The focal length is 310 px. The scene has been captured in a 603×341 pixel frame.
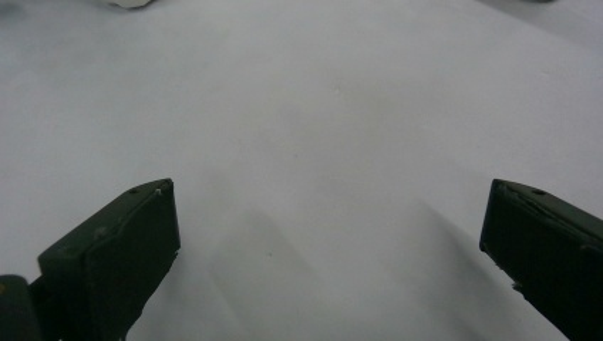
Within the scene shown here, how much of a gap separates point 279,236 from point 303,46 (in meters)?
0.098

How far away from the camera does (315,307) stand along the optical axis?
0.098m

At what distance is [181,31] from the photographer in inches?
6.53

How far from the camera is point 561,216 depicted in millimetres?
63

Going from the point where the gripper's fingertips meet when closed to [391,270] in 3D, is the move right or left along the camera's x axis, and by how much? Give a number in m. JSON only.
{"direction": "right", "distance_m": 0.021}

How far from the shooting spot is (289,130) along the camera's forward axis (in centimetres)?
13.1

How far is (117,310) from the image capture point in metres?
0.061

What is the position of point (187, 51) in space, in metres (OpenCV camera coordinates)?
(-0.058, -0.061, 0.158)

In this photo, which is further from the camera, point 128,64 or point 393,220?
point 128,64

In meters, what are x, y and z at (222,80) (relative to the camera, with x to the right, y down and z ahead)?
(-0.037, -0.043, 0.147)

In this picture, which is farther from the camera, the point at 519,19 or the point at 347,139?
the point at 519,19

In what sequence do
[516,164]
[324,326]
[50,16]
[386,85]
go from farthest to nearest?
[50,16] → [386,85] → [516,164] → [324,326]

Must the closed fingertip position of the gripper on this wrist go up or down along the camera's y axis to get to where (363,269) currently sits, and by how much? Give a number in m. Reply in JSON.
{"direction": "down", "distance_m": 0.027}

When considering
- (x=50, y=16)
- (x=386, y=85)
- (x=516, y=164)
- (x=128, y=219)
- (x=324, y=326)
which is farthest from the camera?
(x=50, y=16)

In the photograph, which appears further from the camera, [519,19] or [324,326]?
[519,19]

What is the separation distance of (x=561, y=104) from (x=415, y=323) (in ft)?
0.370

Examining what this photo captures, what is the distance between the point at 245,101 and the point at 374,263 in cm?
8.8

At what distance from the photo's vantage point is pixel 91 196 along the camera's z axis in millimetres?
121

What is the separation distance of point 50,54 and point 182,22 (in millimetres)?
71

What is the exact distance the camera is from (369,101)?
5.37 inches

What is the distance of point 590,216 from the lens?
0.063 m

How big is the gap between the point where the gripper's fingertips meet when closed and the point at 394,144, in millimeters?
36

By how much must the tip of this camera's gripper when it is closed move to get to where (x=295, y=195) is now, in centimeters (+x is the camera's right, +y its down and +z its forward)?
(-1.1, 0.3, 0.4)

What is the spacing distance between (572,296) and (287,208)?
80 millimetres

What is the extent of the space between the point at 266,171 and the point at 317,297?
5.0 centimetres

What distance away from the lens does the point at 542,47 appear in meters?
0.147

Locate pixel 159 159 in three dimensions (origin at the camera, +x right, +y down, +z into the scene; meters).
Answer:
(-0.058, -0.004, 0.127)
